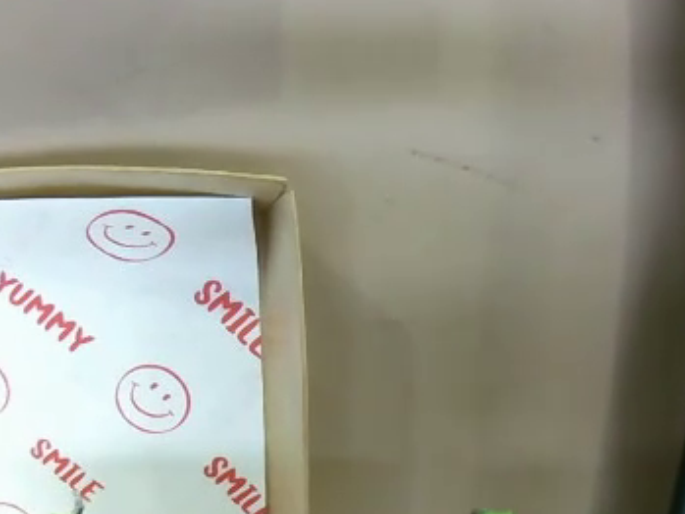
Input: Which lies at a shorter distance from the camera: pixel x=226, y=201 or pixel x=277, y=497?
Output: pixel x=226, y=201
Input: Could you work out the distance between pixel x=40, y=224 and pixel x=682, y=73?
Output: about 14.1 cm
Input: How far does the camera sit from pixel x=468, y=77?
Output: about 14.5 cm
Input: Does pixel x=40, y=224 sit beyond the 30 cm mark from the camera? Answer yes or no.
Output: no
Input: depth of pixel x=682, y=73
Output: about 14.4 cm
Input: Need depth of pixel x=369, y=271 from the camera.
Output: about 15.4 cm
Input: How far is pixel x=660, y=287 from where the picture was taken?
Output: about 15.4 cm
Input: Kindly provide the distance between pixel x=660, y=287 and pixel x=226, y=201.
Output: about 9.9 cm
